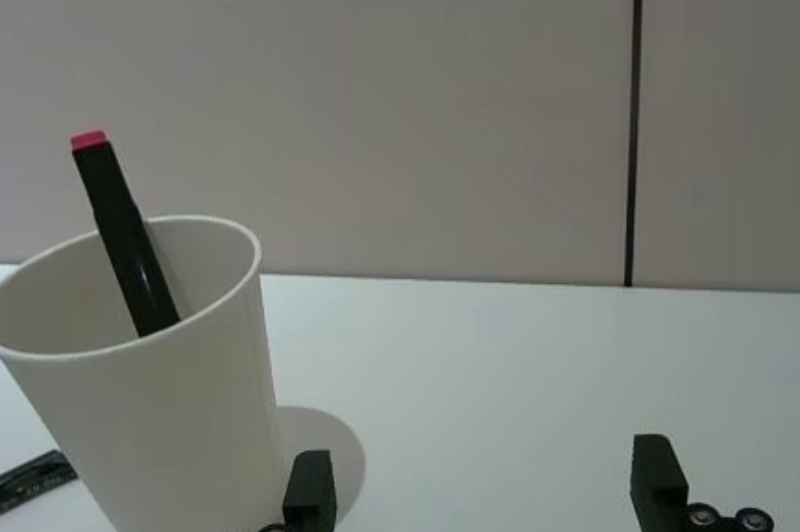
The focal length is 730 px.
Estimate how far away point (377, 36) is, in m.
0.374
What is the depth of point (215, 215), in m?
0.450
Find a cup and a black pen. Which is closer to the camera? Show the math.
Cup: at (161, 420), depth ≈ 23.4 cm
Black pen: at (50, 470), depth ≈ 32.4 cm
Depths: 23.4 < 32.4
Closer to the camera: cup
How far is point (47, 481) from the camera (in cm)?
32.2
